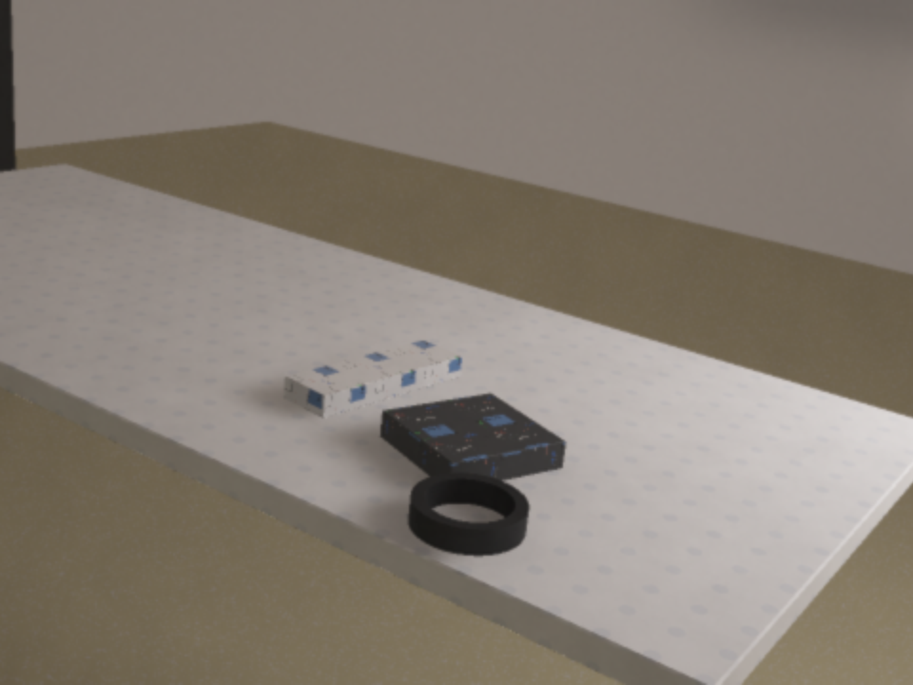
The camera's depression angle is 20 degrees.
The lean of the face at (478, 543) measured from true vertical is 0 degrees.
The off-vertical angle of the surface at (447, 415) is 90 degrees.
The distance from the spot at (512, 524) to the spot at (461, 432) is 164 mm.
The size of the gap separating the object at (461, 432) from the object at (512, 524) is 9 mm.
